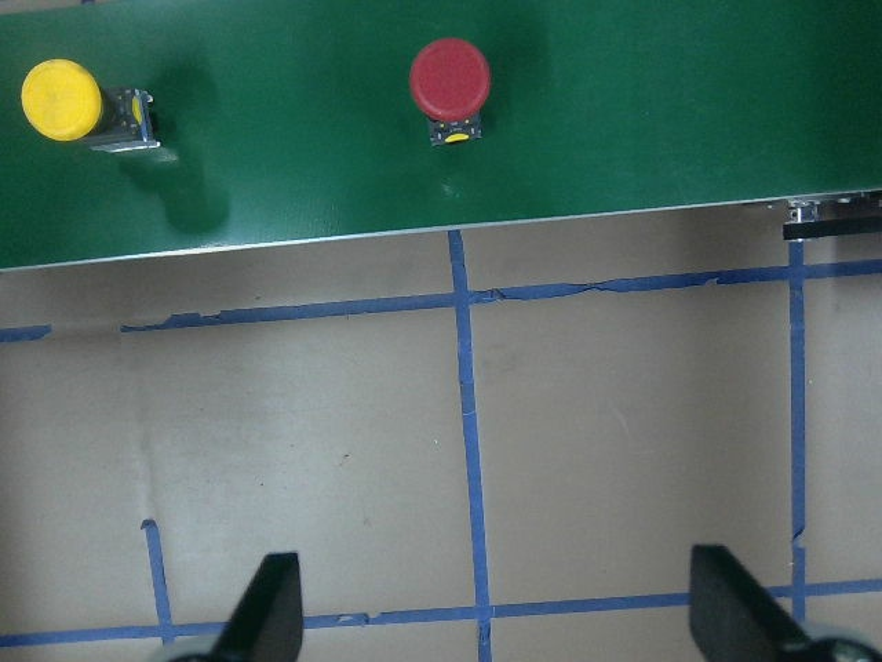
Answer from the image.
What lateral and vertical jog brings the TCP onto the line toward the red button? Roughly is fine. -> 1 cm to the left, then 17 cm up.
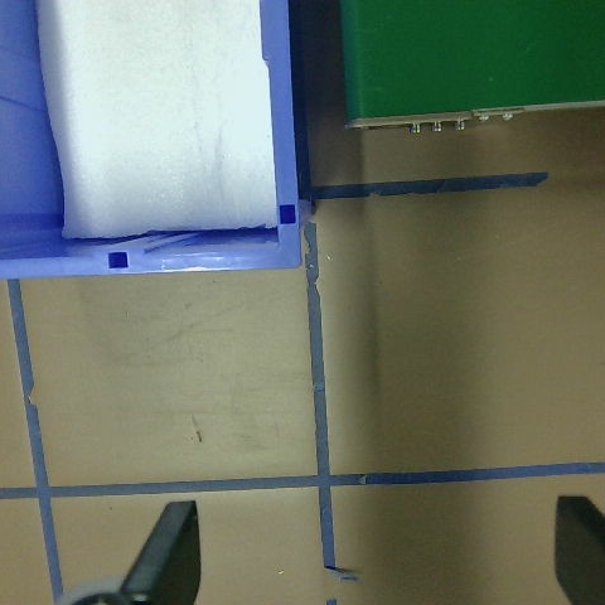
What lateral and vertical jog brings the TCP onto the line toward the foam? Roughly is fine. -> 13 cm to the left, then 18 cm up.
